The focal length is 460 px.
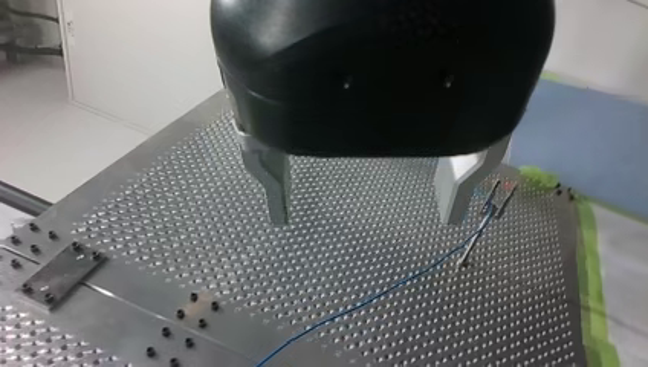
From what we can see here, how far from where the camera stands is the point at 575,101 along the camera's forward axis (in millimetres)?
1340

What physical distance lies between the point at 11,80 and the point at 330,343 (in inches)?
86.73

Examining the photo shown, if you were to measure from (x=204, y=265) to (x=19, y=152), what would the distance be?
1523 millimetres

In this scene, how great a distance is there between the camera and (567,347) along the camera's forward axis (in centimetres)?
67.5

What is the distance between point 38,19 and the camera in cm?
210.4

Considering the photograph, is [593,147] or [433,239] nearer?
[433,239]

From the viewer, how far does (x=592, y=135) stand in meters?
1.257

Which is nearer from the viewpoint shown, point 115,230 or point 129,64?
point 115,230

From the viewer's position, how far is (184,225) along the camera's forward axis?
27.32 inches

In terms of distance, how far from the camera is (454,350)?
0.625m

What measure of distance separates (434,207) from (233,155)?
39.2cm

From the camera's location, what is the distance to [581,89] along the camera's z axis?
1381 millimetres

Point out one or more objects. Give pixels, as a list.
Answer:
- cable (370, 300)
- clip post (483, 225)

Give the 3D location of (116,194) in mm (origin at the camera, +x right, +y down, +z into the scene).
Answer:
(-324, -5, 712)

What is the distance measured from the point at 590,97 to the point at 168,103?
1.511 metres

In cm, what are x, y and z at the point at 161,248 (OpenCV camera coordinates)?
(-23.5, 7.1, 65.0)

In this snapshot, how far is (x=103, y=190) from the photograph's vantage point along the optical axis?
2.339 feet

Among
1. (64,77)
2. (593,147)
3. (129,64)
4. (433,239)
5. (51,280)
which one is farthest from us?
(64,77)
